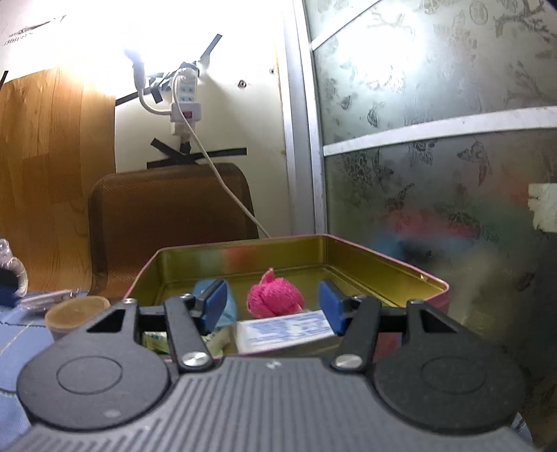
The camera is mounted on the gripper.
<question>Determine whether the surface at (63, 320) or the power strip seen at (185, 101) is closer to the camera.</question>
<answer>the surface at (63, 320)</answer>
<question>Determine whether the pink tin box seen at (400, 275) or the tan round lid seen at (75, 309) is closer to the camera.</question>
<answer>the tan round lid</answer>
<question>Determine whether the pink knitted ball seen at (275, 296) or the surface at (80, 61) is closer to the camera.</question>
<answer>the pink knitted ball seen at (275, 296)</answer>
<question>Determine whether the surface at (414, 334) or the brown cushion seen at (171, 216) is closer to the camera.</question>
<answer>the surface at (414, 334)</answer>
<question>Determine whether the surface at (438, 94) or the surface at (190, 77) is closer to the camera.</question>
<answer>the surface at (438, 94)</answer>
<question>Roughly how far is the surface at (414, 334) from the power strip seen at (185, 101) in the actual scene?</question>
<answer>56.3 cm</answer>
